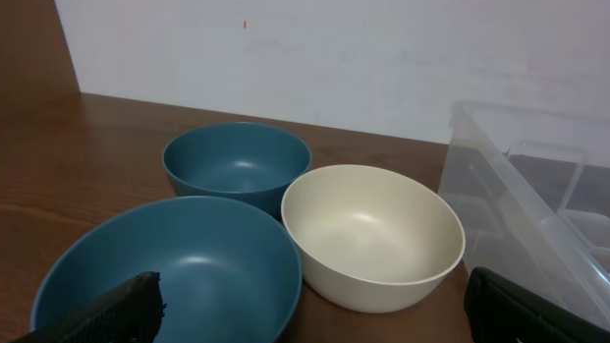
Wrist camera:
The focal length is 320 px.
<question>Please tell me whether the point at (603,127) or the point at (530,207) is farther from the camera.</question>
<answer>the point at (603,127)</answer>
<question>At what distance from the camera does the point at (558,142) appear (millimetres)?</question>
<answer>388 millimetres</answer>
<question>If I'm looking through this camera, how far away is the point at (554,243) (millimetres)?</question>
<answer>182 millimetres</answer>
